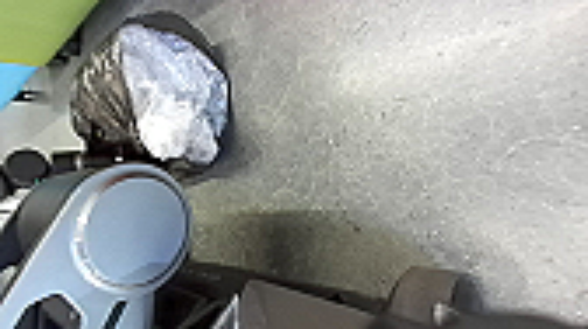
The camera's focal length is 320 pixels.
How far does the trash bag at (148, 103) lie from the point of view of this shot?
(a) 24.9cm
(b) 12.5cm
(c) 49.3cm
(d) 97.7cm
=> c
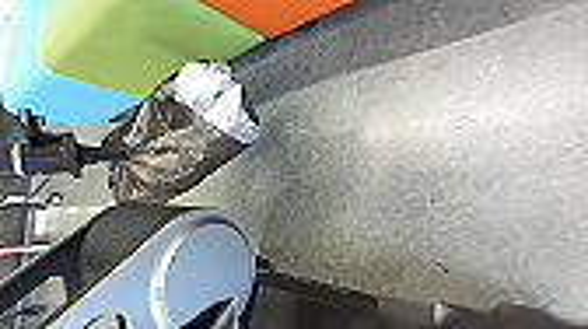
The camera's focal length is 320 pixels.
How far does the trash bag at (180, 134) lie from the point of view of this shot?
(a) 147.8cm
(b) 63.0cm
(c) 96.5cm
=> b
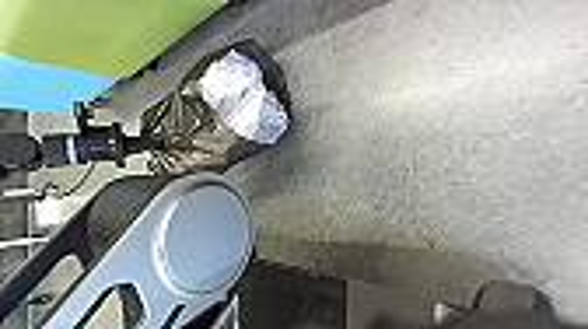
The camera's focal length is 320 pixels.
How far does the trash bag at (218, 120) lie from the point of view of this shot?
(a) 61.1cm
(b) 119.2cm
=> a
